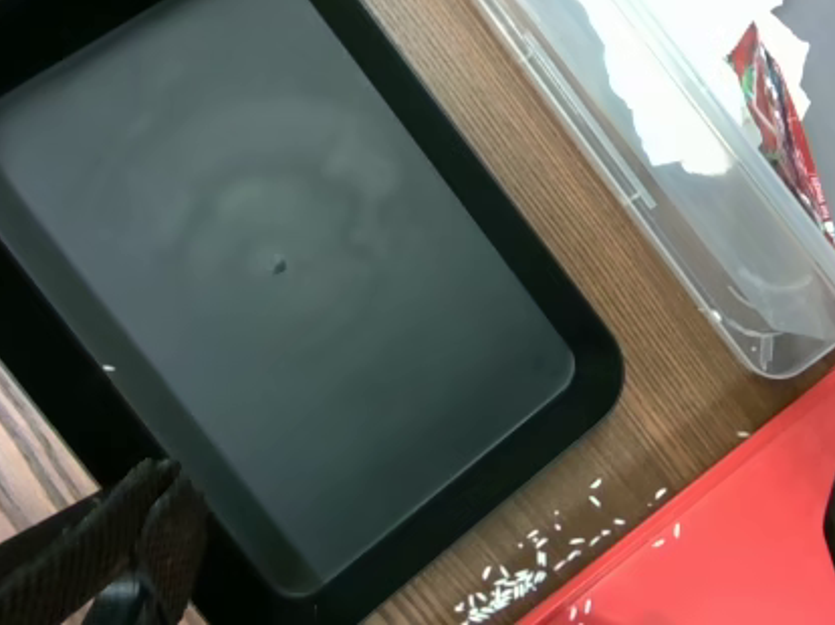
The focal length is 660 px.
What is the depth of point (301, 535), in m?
0.281
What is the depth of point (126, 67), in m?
0.285
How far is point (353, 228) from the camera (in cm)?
29.6
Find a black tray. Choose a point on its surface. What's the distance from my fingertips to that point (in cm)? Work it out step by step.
Where the fingertips would meet: pixel (509, 495), depth ≈ 9.5 cm
Black tray: pixel (206, 218), depth ≈ 28.5 cm
Ahead = object depth − fingertip depth = 28.5 − 9.5 = 19.0 cm
Right of the fingertips ≈ -13.4 cm
Down from the fingertips ≈ -5.3 cm
Distance = √(ahead² + right² + down²) = √(19.0² + (-13.4)² + (-5.3)²) = 23.8 cm
